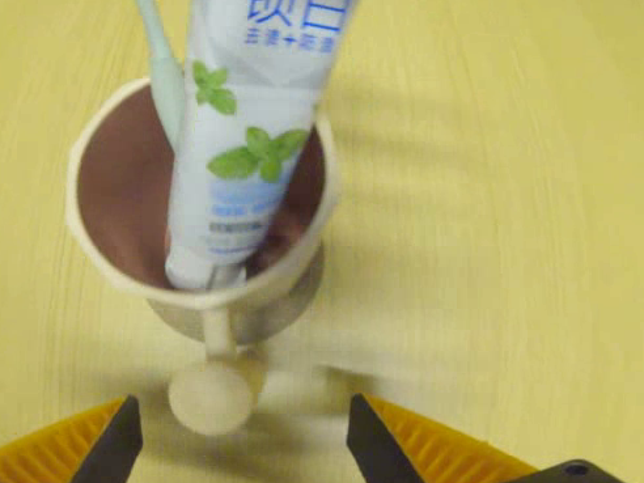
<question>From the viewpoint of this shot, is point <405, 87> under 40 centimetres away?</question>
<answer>yes</answer>
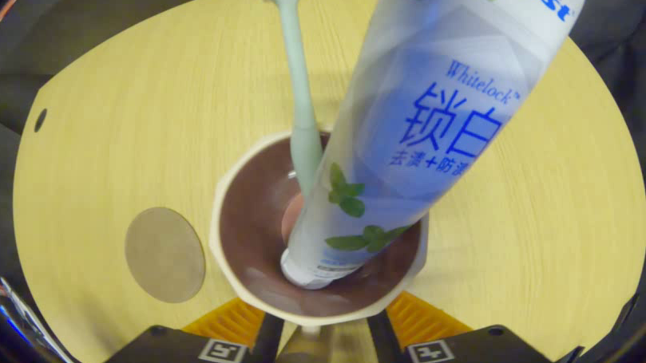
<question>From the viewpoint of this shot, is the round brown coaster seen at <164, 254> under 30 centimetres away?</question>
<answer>yes</answer>
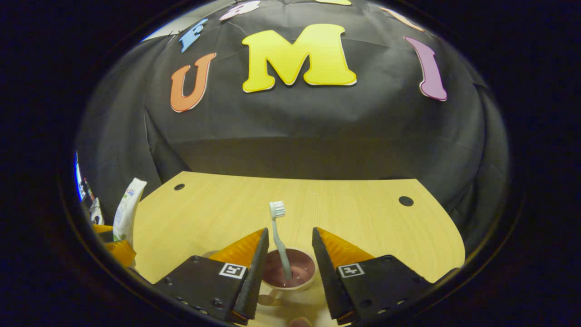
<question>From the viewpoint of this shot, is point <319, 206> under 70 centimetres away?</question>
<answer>yes</answer>
